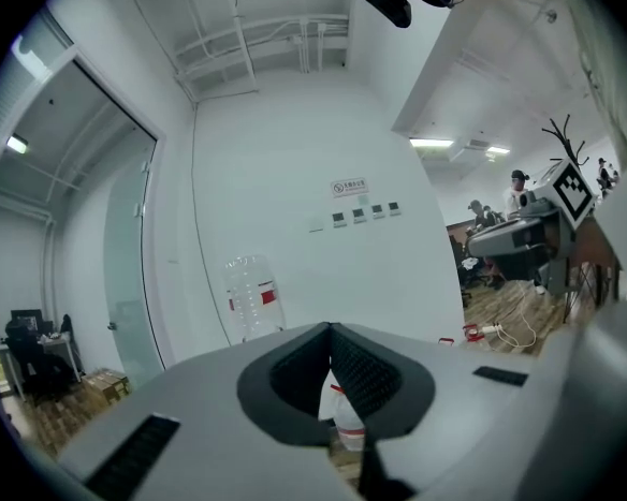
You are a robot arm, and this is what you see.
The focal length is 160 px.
what depth is the sign at pixel 350,188 at
In centimetres, please. Round it. Answer: 105 cm
Is the surface at 250,206 further away from the camera than the surface at 419,137? Answer: nope
What's the range from the camera to the surface at 273,153, in centimetres? Round it. Answer: 108 cm
Could you estimate how far the surface at 391,185 is from the camera, in centimetres? Round it. Answer: 105 cm
Would the surface at 345,313 be more than 70 cm from the camera in this shot? Answer: yep
depth of the surface at 197,179
In centimetres, please. Round it. Answer: 107 cm
